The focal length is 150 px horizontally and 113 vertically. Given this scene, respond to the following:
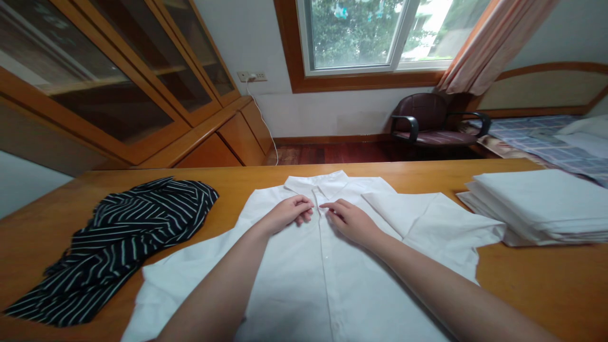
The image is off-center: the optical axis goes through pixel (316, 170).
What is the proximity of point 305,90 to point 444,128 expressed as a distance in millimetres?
1414

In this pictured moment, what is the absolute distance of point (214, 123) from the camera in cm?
91.2

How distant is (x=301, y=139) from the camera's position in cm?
181.8

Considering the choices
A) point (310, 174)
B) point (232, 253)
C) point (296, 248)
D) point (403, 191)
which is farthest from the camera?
point (310, 174)

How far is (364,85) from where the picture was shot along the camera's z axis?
1309 mm

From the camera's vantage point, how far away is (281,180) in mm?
522

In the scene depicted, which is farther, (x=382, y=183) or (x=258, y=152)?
(x=258, y=152)

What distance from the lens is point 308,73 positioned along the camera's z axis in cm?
121.2

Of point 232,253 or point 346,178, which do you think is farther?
point 346,178

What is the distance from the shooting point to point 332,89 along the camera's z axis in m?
1.342

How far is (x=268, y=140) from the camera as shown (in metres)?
1.597

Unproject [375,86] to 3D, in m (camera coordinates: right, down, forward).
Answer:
(0.527, -0.996, 1.322)

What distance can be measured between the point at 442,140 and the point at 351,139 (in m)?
0.841

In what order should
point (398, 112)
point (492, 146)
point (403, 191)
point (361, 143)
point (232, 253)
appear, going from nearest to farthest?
point (232, 253)
point (403, 191)
point (492, 146)
point (398, 112)
point (361, 143)

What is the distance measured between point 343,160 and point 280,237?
1.403 m

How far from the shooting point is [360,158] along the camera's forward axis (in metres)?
1.705

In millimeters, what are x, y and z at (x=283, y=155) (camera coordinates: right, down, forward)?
(-379, -235, 1704)

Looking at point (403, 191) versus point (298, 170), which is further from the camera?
point (298, 170)

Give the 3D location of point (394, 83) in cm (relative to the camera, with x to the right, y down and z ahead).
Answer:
(67.9, -100.9, 129.3)

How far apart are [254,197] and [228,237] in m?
0.128

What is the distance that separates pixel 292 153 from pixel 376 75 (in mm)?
1217

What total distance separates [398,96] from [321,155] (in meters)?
1.024

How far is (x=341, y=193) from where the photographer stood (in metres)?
0.421
